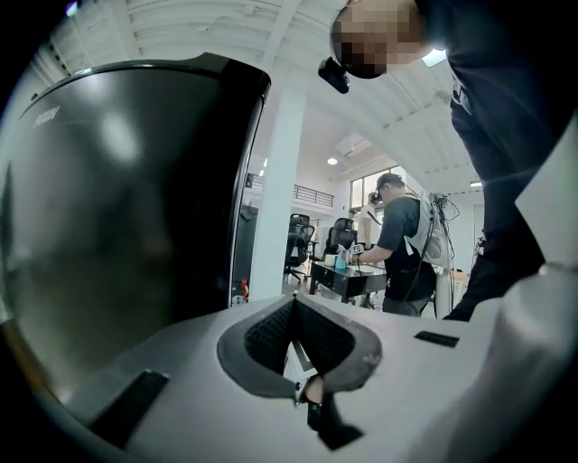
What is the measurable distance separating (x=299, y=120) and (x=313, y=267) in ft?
4.44

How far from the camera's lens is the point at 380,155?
470.3 centimetres

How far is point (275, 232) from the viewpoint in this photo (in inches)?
38.25

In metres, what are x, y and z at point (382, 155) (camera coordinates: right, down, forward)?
(3.744, -2.961, 4.627)

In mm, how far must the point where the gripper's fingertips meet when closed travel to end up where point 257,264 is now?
899

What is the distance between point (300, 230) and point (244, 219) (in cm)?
101.5

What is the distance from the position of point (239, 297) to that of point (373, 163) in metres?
6.95

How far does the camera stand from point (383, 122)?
1.55m

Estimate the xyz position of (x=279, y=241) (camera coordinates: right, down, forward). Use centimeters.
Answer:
(-8.8, 10.9, 98.6)

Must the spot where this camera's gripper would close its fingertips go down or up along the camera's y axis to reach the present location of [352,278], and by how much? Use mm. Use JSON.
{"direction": "down", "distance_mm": 303}

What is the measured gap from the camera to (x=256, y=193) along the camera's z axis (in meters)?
6.74

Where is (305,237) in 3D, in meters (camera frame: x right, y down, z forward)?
(0.227, 0.168, 2.164)

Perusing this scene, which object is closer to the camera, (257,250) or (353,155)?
(257,250)

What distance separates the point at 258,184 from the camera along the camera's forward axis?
675.2 cm

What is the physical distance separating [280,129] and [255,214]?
81.7cm

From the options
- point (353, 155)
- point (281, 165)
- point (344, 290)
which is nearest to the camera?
point (344, 290)

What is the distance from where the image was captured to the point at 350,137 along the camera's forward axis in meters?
4.60

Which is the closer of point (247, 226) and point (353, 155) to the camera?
point (247, 226)

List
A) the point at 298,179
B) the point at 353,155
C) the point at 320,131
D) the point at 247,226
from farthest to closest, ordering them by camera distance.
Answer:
1. the point at 298,179
2. the point at 353,155
3. the point at 320,131
4. the point at 247,226

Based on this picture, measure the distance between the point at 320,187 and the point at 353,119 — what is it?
19.488 ft

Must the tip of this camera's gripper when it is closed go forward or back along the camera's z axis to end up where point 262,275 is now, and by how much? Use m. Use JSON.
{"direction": "forward", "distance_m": 0.852}

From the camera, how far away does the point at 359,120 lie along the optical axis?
1.44m

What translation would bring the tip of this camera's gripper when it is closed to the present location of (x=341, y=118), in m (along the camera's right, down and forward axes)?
(0.663, -1.509, 1.365)

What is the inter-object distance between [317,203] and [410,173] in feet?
17.65

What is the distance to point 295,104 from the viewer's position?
102.4 centimetres

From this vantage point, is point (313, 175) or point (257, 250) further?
point (313, 175)

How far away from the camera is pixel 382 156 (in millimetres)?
4768
